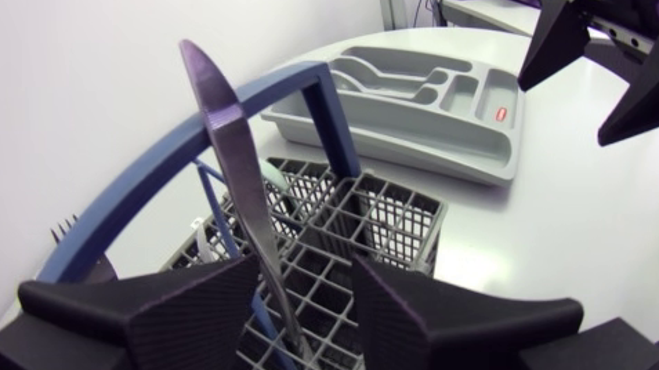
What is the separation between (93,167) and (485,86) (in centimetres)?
71.4

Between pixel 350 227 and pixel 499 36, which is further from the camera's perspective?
pixel 499 36

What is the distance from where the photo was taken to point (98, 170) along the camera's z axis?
484mm

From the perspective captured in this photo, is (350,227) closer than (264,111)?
Yes

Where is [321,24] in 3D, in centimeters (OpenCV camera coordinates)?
(-2.4, -51.0, 90.1)

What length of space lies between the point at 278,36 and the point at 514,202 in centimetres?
72.2

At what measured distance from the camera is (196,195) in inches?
17.18

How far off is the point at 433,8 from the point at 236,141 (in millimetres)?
1425

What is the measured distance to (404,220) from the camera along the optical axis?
0.594 feet

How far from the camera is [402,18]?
81.4 cm

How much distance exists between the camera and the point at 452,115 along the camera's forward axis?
1.232ft

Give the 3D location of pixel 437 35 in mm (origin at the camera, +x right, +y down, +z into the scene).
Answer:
(288, -396, 729)

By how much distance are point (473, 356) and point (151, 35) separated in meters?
0.678

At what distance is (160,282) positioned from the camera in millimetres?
63

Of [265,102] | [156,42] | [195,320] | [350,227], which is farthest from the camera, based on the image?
[156,42]

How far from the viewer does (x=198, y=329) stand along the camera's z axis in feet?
0.210

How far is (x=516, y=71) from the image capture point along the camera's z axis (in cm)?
52.3

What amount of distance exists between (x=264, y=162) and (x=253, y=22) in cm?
64.5

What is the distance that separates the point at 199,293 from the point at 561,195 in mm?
384

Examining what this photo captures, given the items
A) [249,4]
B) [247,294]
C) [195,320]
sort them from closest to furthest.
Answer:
[195,320]
[247,294]
[249,4]

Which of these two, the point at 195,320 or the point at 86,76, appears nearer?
the point at 195,320

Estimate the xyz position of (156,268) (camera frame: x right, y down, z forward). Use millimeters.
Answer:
(-219, 107, 345)

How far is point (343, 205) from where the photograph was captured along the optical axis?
0.194m
